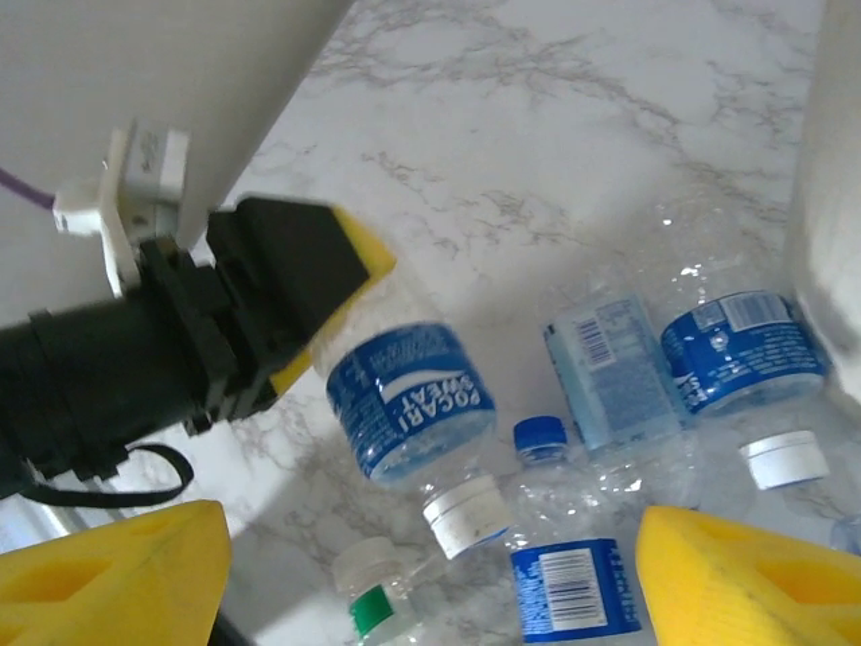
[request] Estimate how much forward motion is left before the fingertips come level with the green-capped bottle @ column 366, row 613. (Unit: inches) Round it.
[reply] 5 in
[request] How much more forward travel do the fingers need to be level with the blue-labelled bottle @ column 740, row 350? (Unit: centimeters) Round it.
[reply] 15 cm
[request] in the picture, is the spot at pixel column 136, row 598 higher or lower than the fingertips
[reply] lower
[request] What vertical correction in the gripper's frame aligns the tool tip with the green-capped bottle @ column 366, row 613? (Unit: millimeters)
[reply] 199 mm down
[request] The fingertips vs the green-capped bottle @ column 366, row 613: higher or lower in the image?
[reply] higher
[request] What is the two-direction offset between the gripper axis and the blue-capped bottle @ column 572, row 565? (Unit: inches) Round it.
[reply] 3 in to the right / 5 in down
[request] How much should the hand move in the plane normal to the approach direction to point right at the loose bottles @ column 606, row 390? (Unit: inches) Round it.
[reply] 3 in to the right / 3 in down
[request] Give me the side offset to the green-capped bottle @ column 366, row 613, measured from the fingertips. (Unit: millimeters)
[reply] 38 mm to the left
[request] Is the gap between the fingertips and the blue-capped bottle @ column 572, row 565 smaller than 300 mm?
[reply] yep
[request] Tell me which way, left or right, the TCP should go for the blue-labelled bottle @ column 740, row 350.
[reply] right
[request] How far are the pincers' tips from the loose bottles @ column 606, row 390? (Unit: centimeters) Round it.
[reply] 20 cm
